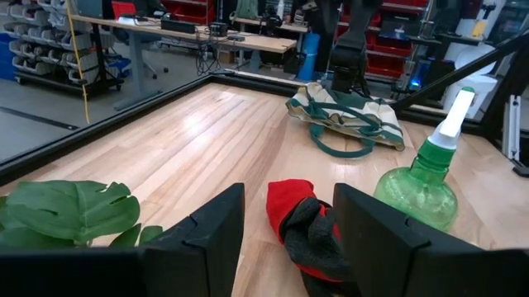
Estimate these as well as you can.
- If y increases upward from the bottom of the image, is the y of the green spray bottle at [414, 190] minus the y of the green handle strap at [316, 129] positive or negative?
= negative
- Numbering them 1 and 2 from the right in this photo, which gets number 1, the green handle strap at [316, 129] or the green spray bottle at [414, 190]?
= the green spray bottle
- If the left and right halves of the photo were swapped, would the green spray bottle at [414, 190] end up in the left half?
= yes
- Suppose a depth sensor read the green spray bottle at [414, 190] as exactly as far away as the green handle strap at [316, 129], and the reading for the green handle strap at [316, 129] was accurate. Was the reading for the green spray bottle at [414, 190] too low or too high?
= too high
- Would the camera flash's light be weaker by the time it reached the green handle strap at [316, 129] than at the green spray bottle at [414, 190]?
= yes
